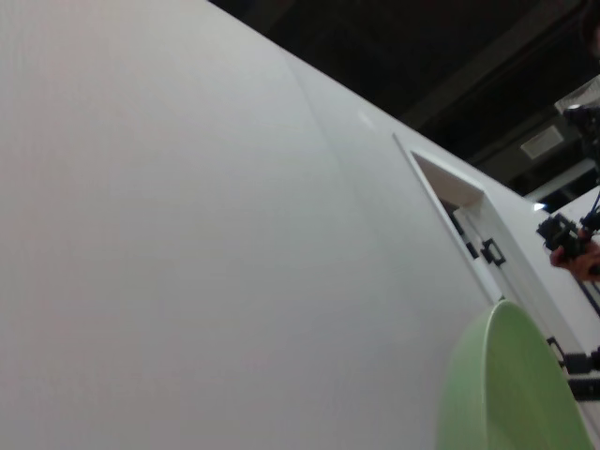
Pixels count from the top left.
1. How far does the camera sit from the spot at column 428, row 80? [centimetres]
568.3 centimetres.
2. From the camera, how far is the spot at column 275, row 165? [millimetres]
1189 millimetres.
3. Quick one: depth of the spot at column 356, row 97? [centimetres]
206.0 centimetres.
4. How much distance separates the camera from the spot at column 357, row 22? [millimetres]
4691 millimetres.
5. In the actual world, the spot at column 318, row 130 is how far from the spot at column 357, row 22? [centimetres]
349.7 centimetres.
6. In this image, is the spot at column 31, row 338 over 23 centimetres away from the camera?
Yes.
